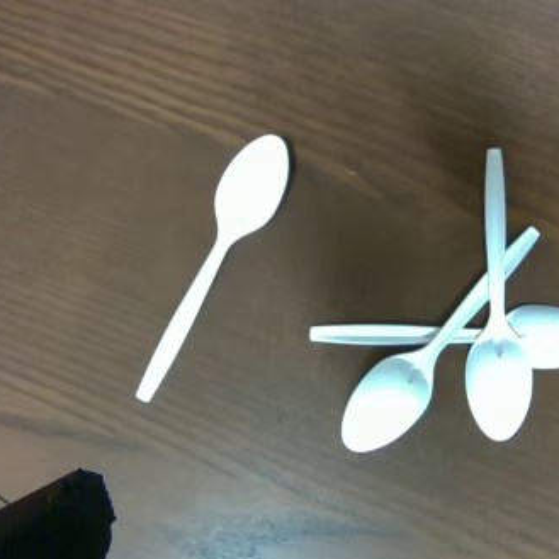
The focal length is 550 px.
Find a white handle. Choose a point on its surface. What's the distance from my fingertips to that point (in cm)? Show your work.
Where the fingertips would meet: at (357, 501), depth ≈ 9.5 cm
White handle: at (175, 333), depth ≈ 31.6 cm
Forward = object depth − fingertip depth = 31.6 − 9.5 = 22.1 cm
Right of the fingertips ≈ -10.6 cm
Down from the fingertips ≈ -1.8 cm
Total distance = √(forward² + right² + down²) = √(22.1² + (-10.6)² + (-1.8)²) = 24.6 cm
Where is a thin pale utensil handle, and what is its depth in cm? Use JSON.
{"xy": [522, 245], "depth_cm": 33.0}
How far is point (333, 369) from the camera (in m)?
0.32
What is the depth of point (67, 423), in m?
0.30
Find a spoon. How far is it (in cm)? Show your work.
Location: (250, 189)
Edges: (156, 346), (281, 138)
Size in pixels = √((281 − 156)² + (346 − 138)²) = 243 px
True size ≈ 14.1 cm
Depth = focal length × true size / size in pixels = 550 × 14.1 / 243 = 31.9 cm
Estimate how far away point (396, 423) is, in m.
0.29
